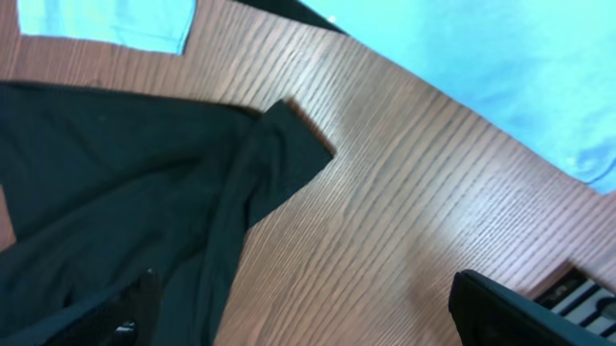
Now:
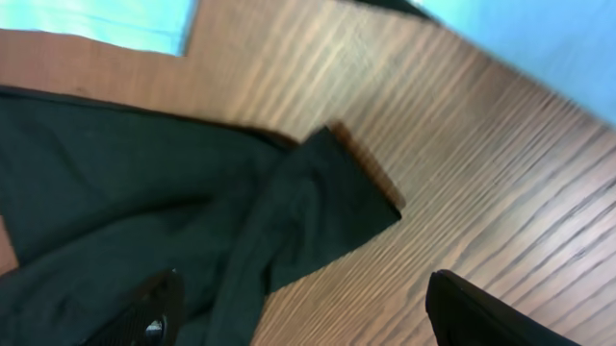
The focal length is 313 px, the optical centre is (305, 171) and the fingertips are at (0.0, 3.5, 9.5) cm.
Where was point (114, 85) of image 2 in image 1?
[126, 77]
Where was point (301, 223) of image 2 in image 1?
[269, 168]
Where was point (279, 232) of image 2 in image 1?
[254, 174]
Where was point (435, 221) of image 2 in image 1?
[356, 159]
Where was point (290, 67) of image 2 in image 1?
[258, 62]
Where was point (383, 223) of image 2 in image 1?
[324, 163]
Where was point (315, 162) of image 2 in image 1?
[277, 124]
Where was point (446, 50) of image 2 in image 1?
[352, 49]
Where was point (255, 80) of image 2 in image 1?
[235, 70]
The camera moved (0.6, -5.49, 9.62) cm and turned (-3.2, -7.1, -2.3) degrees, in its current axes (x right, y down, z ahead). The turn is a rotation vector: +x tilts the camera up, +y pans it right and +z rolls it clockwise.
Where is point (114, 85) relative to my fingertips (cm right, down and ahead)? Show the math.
Match in image 1: (126, 77)
Lens distortion: small
With the camera's turn undone = (126, 77) rotated by (3.2, 7.1, 2.3) degrees = (176, 58)
Disparity in x = 176 − 114 = 62 px
Pixels from centre = 176 − 305 = -129 px
Depth = (focal length × move right − pixels from centre × move ahead) / disparity = (313 × 0.6 − (-129) × 9.62) / 62 = (187.8 − (-1240.98)) / 62 = 1428.78 / 62 = 23.0 cm
Right of the camera ≈ -14.2 cm
Down from the camera ≈ -6.5 cm
Offset = (right, down, depth) − fingertips = (-14.2, -6.5, 23.0) − (0.0, 3.5, 9.5) = (-14.2, -10.0, 13.5) cm
Would closing now pinch that exact spot? no
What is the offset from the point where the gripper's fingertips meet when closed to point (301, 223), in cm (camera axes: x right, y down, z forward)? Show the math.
Match in image 1: (269, 168)
Lens distortion: small
With the camera's turn undone = (269, 168) rotated by (3.2, 7.1, 2.3) degrees = (308, 150)
Disparity in y = 150 − 223 = -73 px
Pixels from centre = 150 − 171 = -21 px
Depth = (focal length × move down − pixels from centre × move ahead) / disparity = (313 × (-5.49) − (-21) × 9.62) / (-73) = (-1718.37 − (-202.02)) / (-73) = -1516.35 / (-73) = 20.8 cm
Right of the camera = (x − centre x) × depth / focal length = (301 − 305) × 20.8 / 313 = -0.3 cm
Down from the camera = (y − centre y) × depth / focal length = (223 − 171) × 20.8 / 313 = 3.5 cm
Offset = (right, down, depth) − fingertips = (-0.3, 3.5, 20.8) − (0.0, 3.5, 9.5) = (-0.3, 0.0, 11.3) cm
Would closing now pinch that exact spot? no
